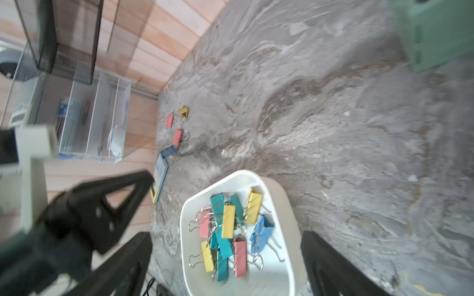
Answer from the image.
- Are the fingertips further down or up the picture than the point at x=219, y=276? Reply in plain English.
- In the picture, the fingertips appear further up.
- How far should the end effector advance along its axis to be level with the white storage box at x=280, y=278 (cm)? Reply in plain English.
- Roughly 7.6cm ahead of the tips.
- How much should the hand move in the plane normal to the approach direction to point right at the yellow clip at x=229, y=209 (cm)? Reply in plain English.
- You'd move 0.2cm right and 13.9cm down.
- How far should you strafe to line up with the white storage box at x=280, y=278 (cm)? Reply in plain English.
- Looks like 7.8cm right.
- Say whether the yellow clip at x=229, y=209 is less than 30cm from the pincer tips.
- Yes.
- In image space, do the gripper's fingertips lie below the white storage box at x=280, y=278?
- No.
